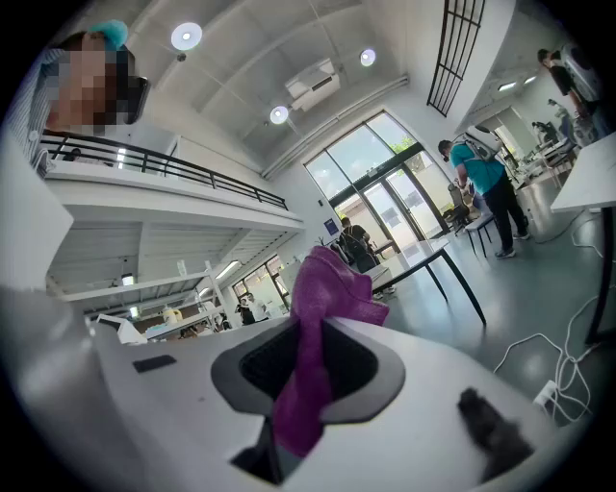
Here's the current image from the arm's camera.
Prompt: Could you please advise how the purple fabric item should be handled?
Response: Grip it gently, without snagging

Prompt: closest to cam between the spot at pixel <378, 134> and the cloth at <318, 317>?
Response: the cloth at <318, 317>

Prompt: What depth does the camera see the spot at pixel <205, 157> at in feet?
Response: 9.6 feet

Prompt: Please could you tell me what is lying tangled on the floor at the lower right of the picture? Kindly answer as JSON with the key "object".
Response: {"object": "white cable"}

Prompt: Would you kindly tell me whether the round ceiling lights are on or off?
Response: Switched on

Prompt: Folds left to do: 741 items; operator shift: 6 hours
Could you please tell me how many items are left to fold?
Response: There are 741 items left to fold.

